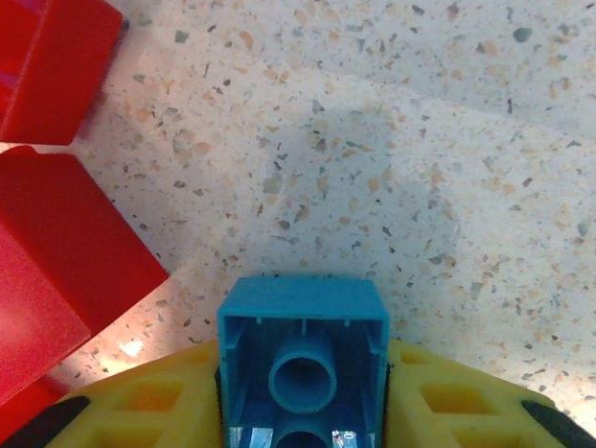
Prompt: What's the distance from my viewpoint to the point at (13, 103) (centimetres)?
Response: 6.6 centimetres.

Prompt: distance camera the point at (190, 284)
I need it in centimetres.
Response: 9.3 centimetres.

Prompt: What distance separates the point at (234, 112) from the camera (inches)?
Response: 3.4 inches.

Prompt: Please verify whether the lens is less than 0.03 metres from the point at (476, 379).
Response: No.

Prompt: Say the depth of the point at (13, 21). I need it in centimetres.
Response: 6.3 centimetres.

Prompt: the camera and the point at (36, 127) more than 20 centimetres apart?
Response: No.

